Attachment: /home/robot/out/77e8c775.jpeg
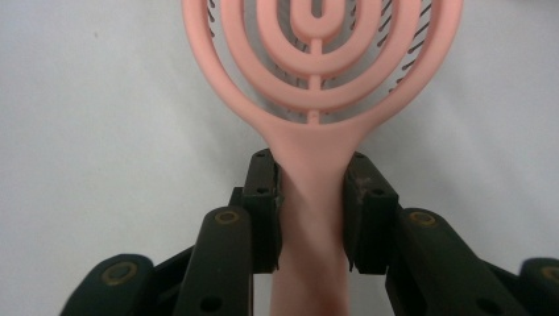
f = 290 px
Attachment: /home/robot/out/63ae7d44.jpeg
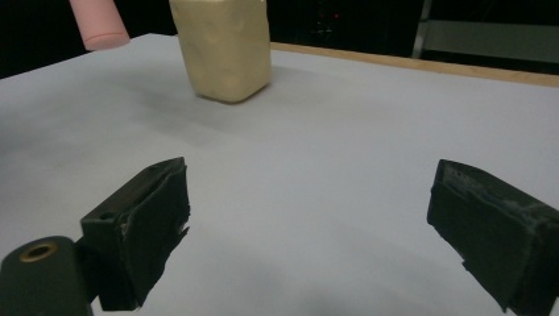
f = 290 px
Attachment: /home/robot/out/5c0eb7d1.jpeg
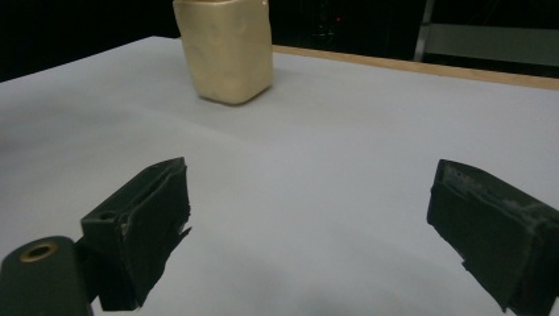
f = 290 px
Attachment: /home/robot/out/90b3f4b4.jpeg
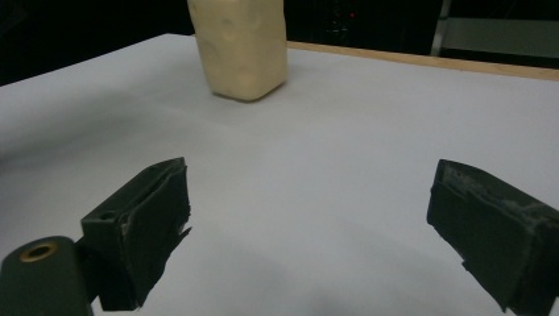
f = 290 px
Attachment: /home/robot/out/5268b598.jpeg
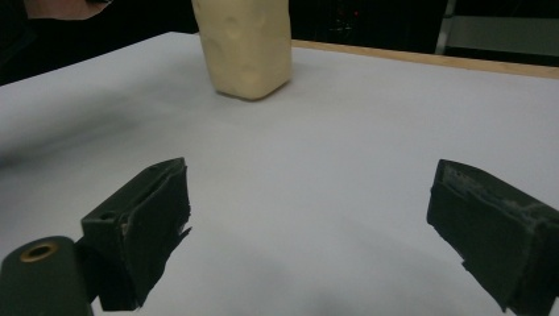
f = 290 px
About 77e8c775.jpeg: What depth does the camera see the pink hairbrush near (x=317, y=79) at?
approx. 7.1 cm
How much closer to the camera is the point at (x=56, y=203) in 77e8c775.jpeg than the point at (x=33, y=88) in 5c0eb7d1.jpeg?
32.3 cm
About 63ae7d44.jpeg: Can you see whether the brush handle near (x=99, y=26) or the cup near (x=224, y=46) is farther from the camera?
the cup
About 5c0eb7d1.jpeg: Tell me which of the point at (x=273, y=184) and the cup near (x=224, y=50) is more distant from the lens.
the cup near (x=224, y=50)
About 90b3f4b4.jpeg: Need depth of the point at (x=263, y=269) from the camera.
approx. 16.4 cm
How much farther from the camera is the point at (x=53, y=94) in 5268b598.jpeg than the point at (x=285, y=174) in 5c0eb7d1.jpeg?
17.7 cm
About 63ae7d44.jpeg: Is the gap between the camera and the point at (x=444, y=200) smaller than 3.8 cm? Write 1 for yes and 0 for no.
0
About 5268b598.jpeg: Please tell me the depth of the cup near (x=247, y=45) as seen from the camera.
approx. 28.7 cm
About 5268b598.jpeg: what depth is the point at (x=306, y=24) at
approx. 153.2 cm
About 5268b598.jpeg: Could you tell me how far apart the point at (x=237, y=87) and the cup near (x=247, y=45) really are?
approx. 5.1 cm
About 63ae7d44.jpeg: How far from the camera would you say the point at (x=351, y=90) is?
approx. 34.5 cm
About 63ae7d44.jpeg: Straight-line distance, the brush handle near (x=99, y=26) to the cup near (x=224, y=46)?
approx. 11.5 cm
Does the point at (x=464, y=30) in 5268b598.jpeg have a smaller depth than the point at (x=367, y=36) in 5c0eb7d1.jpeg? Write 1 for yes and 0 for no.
1
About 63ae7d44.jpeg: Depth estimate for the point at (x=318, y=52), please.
approx. 52.0 cm
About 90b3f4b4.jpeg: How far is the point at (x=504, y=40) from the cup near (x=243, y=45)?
approx. 156.3 cm
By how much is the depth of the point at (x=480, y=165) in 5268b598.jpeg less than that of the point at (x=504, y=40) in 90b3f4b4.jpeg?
111.4 cm
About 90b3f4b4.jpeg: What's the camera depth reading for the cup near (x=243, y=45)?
approx. 28.8 cm
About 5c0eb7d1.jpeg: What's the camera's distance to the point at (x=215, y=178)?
approx. 23.7 cm
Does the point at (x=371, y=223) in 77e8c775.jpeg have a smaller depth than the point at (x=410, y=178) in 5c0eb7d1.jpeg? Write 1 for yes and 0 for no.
1
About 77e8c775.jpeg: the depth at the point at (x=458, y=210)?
approx. 12.3 cm
